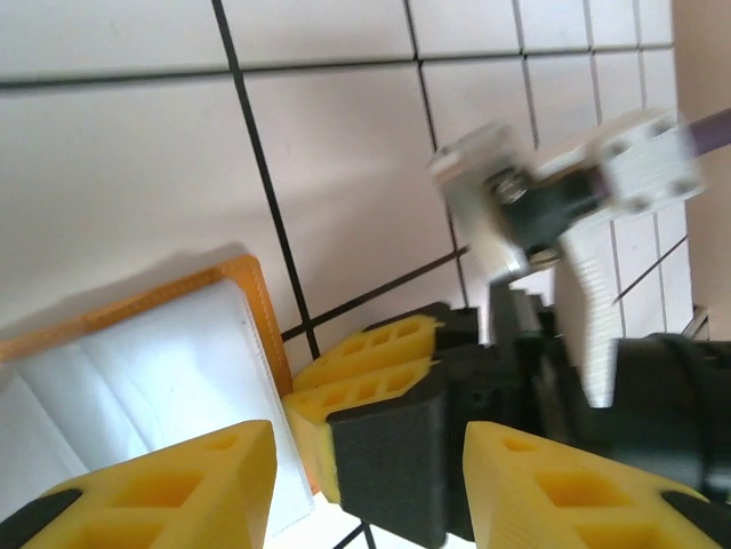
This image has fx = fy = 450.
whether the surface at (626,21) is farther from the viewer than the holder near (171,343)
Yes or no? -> yes
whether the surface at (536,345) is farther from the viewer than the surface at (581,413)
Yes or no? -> yes
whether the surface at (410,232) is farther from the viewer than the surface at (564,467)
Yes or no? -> yes
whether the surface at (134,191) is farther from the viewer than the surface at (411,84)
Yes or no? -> no
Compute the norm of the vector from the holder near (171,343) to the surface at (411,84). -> Around 162 mm.
